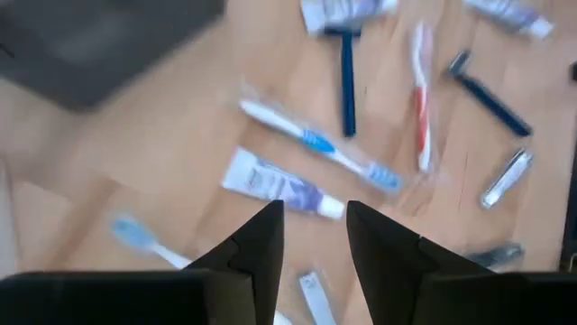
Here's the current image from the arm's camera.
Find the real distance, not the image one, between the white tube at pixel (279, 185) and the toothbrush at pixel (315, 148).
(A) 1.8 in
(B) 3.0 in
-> A
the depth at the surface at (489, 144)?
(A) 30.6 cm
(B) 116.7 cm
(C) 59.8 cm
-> A
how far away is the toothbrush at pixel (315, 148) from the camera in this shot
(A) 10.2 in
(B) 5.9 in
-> A
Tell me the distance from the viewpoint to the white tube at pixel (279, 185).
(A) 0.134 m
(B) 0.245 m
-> B
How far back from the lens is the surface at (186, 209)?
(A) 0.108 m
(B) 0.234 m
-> B
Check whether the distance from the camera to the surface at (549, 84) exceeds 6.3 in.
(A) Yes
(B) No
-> A
